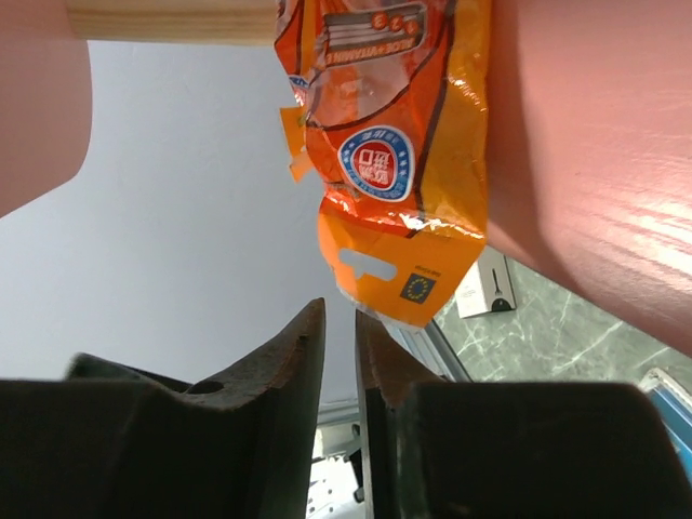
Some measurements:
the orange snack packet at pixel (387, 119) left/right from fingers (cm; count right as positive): 1.4
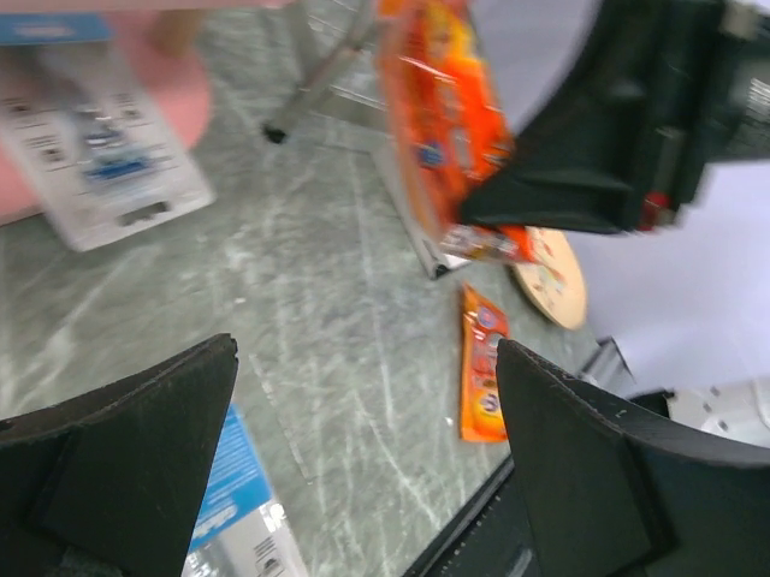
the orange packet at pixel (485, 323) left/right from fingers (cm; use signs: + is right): 12.0
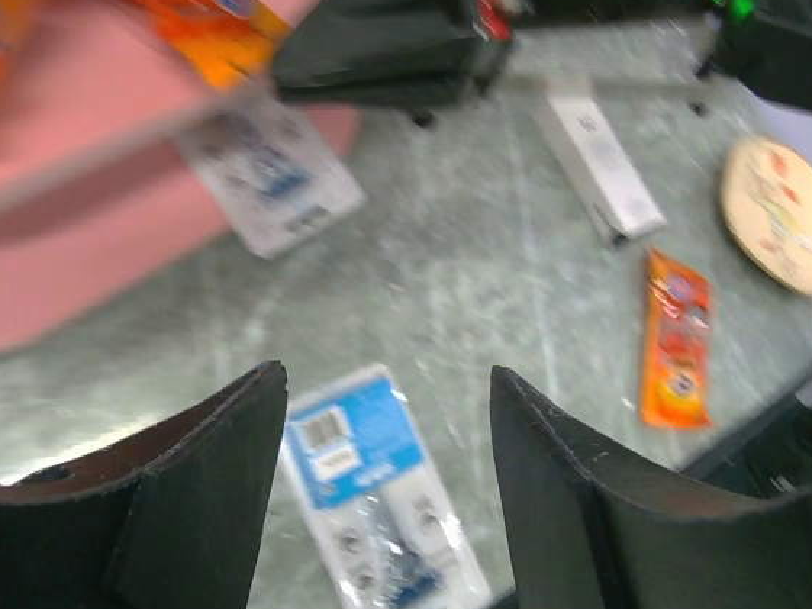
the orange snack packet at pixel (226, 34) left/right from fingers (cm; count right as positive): -7.3
